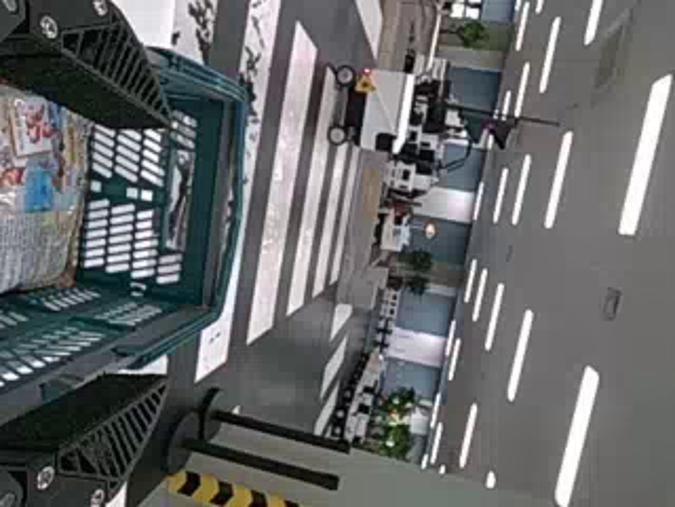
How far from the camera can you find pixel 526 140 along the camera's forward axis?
28.615ft

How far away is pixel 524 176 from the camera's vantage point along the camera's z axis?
8146 millimetres

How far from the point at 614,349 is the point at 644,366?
1.594 feet

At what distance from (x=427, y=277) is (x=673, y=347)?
38.123ft

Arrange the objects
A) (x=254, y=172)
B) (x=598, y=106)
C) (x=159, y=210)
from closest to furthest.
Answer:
1. (x=159, y=210)
2. (x=254, y=172)
3. (x=598, y=106)

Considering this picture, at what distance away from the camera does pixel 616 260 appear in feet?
12.481

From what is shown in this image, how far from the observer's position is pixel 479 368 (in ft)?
28.826

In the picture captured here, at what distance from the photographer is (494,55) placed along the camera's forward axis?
12.801 metres

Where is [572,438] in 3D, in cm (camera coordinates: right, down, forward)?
(202.1, 158.9, 390.9)

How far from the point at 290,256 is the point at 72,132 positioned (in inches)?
140.27

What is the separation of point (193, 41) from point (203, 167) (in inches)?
68.53

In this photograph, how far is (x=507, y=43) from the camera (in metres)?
12.667

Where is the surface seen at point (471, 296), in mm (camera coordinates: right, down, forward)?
(3439, 1111, 11757)

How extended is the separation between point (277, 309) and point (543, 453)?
123.03 inches

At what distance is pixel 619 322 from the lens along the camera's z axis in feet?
11.593

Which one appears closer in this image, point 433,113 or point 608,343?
point 608,343

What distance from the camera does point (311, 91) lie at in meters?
3.583

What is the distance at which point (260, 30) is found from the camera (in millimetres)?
2435

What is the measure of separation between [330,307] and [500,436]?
2956 mm

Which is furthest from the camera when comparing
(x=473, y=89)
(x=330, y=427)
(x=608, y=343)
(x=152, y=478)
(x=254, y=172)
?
(x=473, y=89)

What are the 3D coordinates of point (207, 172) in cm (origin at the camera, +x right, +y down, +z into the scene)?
(-11.0, -6.9, 38.8)

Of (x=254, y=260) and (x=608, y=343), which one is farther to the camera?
(x=608, y=343)

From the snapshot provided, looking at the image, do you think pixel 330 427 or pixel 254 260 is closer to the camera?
pixel 254 260
